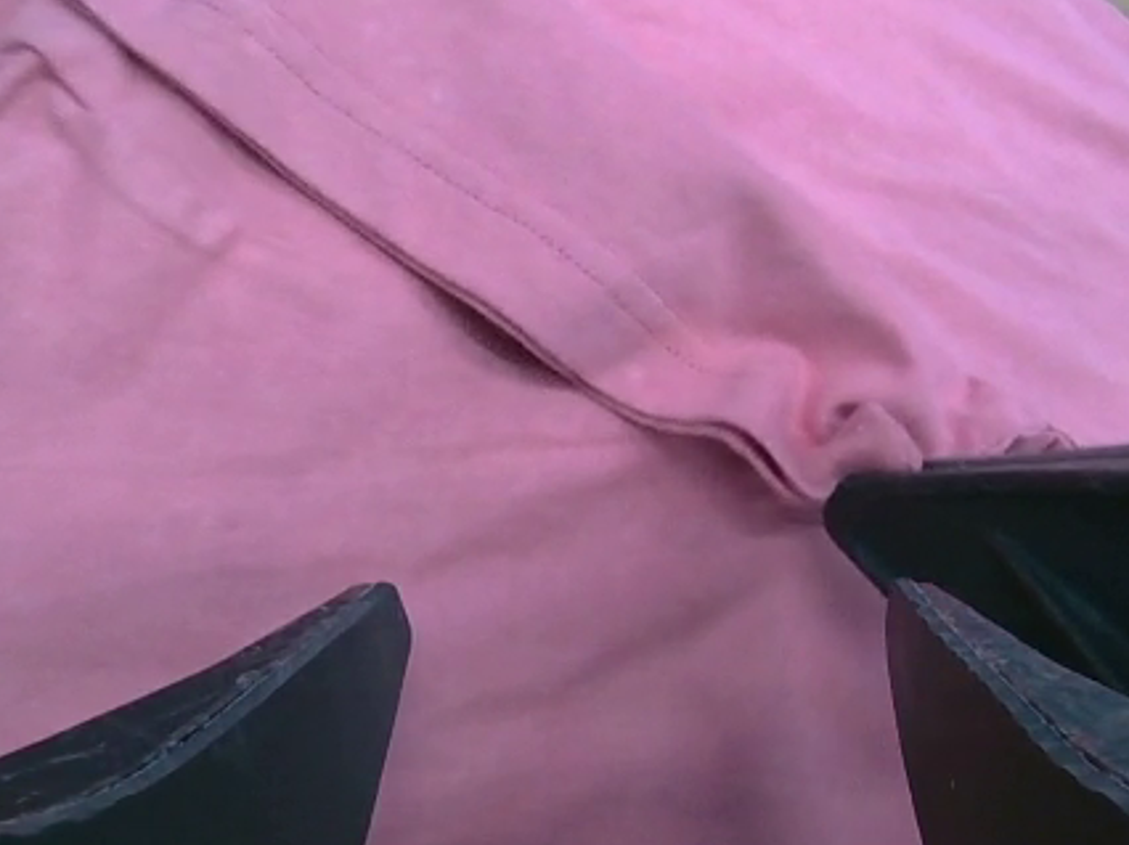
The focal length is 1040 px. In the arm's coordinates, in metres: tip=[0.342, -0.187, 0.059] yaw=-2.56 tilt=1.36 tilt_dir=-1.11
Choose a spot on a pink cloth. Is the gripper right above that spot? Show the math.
Pink cloth: pixel (470, 223)
Spot straight below the gripper: (526, 675)
Gap right in the picture ≈ -0.022 m
Gap up in the picture ≈ 0.084 m
Picture right, in the arm's axes = (cos(yaw), sin(yaw)) = (cos(-2.56), sin(-2.56)) = (-0.836, -0.549)
Picture up, in the arm's axes = (-sin(yaw), cos(yaw)) = (0.549, -0.836)
Move = gap right × picture right + gap up × picture up = -0.022 × (-0.836, -0.549) + 0.084 × (0.549, -0.836) = (0.065, -0.058) m
Target = tip + move = (0.342, -0.187) + (0.065, -0.058) = (0.407, -0.245) m
Length of the move = √(0.065² + (-0.058)²) = 0.087 m
Lined up (within 0.02 m)? 0.087 ≥ 0.02, so no
